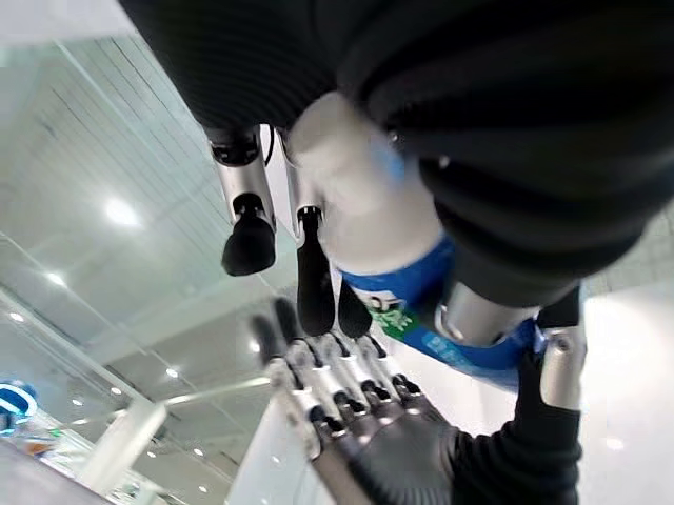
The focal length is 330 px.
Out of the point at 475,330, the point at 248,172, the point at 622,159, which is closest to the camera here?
the point at 622,159

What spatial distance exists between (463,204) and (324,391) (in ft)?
0.436

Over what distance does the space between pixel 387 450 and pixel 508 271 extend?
0.113 metres

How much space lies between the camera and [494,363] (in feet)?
0.533

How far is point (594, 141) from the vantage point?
4.2 cm

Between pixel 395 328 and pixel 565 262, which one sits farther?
pixel 395 328

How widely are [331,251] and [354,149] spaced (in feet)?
0.108

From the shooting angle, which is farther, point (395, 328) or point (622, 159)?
point (395, 328)

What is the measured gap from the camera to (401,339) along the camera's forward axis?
136 mm

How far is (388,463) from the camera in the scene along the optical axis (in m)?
0.145

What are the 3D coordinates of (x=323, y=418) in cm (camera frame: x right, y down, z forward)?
(-1.0, 7.1, 16.2)

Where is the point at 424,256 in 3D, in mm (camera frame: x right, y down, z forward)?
(24, -5, 97)

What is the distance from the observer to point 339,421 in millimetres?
160

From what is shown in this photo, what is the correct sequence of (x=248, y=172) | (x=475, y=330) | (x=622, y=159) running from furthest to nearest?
(x=248, y=172) → (x=475, y=330) → (x=622, y=159)

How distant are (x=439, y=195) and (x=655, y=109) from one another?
3.7cm

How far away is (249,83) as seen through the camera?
6.9 cm

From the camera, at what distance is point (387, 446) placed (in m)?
0.152

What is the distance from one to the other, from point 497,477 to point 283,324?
0.128 metres

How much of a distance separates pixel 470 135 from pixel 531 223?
1.7 centimetres

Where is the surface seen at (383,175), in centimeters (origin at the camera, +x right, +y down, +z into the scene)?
(1.0, -2.5, 8.4)

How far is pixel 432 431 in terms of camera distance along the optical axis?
16.0cm

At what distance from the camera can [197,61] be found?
0.064 m

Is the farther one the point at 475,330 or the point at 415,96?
the point at 475,330
